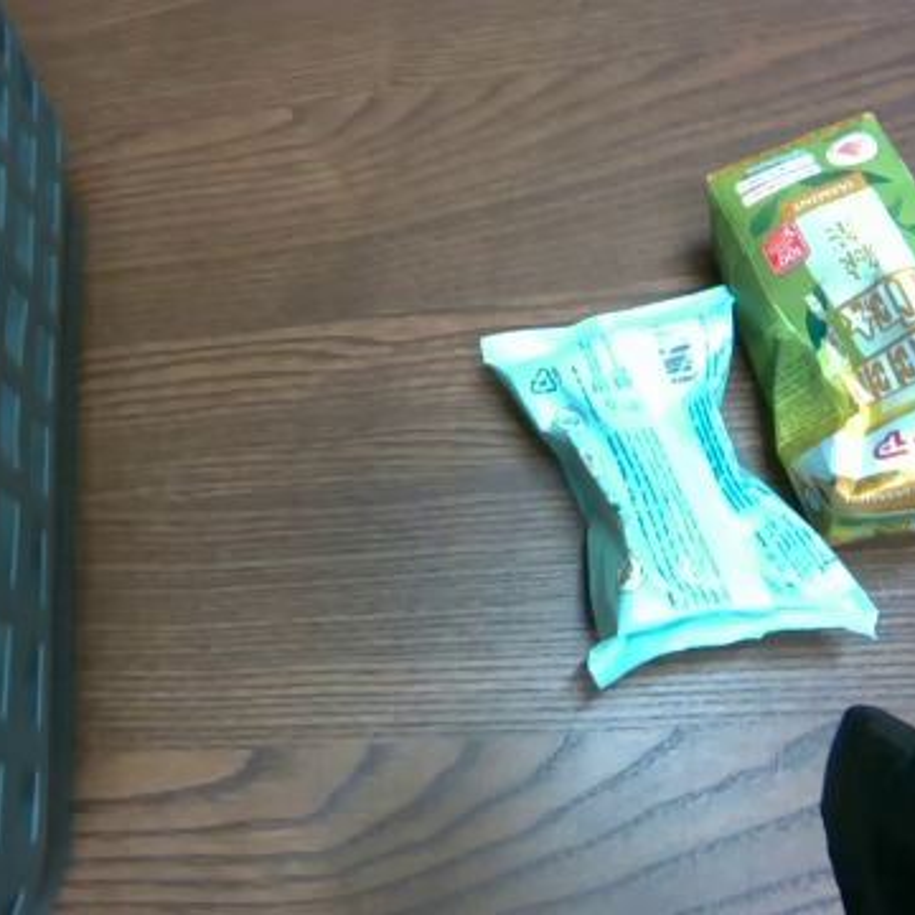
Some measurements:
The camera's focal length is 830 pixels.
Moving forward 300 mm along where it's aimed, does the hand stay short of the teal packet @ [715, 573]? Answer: no
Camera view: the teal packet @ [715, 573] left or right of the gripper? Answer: right
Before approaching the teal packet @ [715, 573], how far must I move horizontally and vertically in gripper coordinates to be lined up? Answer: 98 mm right and 62 mm down
